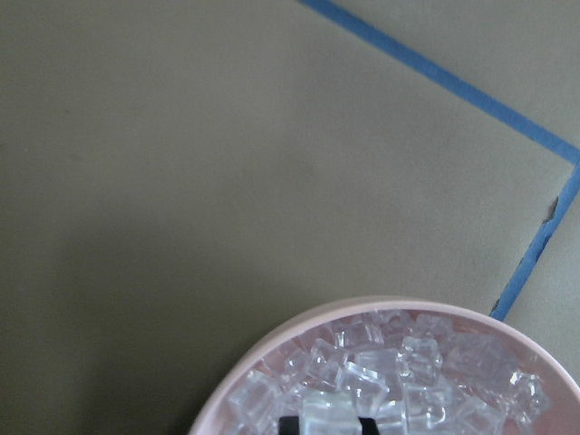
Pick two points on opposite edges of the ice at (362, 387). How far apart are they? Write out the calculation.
Real size ~ 2.5 cm
Endpoints: (342, 367), (379, 404)
Size in the image = sqrt((379 - 342)**2 + (404 - 367)**2) = 52 px
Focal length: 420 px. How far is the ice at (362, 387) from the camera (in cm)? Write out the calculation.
Depth = focal length * real size / size in the image = 420 * 2.5 / 52 = 20.2 cm
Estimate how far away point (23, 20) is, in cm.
25.6
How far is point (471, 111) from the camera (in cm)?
27.2
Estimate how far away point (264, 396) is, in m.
0.232
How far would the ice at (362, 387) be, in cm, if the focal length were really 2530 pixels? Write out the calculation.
Depth = focal length * real size / size in the image = 2530 * 2.5 / 52 = 121.6 cm
